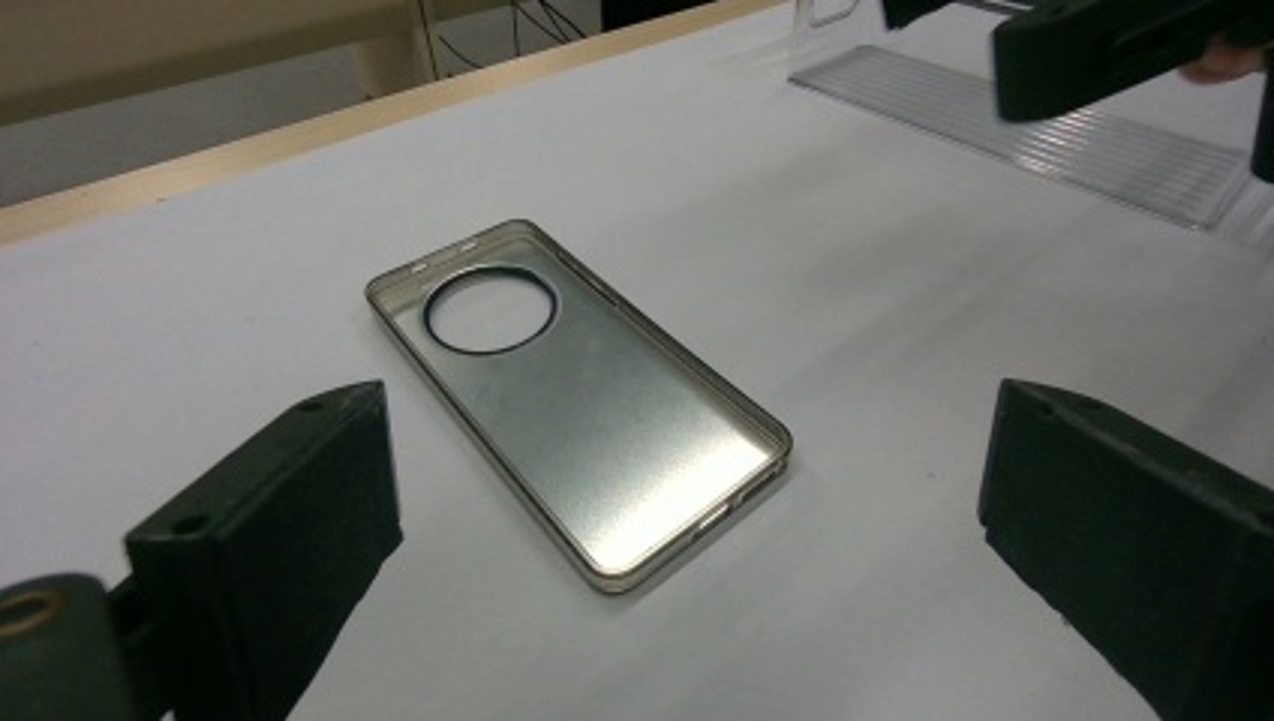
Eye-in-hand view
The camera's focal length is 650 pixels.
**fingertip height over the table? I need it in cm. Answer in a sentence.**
The tool tip's height over the table is 8.9 cm.

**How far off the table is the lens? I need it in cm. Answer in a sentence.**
The lens's height over the table is 17.4 cm.

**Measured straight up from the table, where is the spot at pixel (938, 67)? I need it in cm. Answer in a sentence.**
Measured up from the table, the spot at pixel (938, 67) is at 1.7 cm.

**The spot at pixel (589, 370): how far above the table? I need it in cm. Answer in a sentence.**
Relative to the table, the height of the spot at pixel (589, 370) is 0.0 cm.

